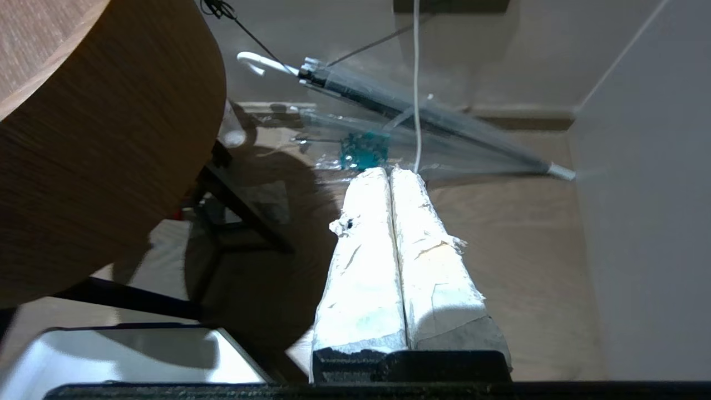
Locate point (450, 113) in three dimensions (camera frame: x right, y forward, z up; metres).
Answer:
(0.192, 0.722, 0.174)

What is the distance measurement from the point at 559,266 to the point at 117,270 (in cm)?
97.4

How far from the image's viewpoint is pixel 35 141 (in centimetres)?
20.5

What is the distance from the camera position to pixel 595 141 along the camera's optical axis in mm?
714

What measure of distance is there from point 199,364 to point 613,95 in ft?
2.682

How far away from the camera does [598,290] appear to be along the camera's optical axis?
0.693 metres

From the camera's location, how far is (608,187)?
66.6 centimetres

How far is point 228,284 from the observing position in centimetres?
76.6

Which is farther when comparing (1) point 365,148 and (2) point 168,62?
(1) point 365,148

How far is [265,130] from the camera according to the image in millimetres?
898

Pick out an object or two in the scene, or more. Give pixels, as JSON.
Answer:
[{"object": "folded clear umbrella", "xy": [422, 110]}]

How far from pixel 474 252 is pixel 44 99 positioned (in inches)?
28.97

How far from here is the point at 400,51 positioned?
66.3cm

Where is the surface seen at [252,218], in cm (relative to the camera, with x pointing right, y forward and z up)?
(-16.1, 55.4, -2.9)

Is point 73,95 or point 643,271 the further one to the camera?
point 643,271

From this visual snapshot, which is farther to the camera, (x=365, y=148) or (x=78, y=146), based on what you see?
(x=365, y=148)

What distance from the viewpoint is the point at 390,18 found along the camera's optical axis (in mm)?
598

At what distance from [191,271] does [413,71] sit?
0.635m
